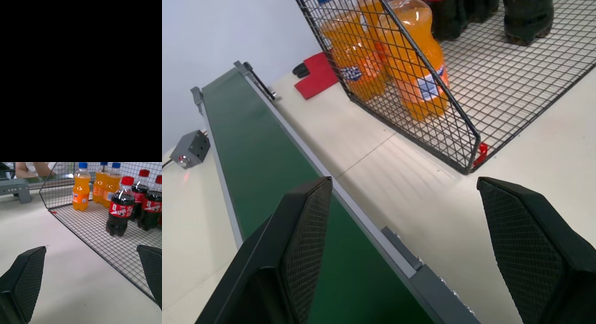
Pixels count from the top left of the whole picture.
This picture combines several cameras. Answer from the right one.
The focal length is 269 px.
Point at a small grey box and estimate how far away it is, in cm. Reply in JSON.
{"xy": [188, 148], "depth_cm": 48.0}
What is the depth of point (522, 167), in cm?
24.9
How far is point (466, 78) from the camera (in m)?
0.360
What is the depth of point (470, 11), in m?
0.432
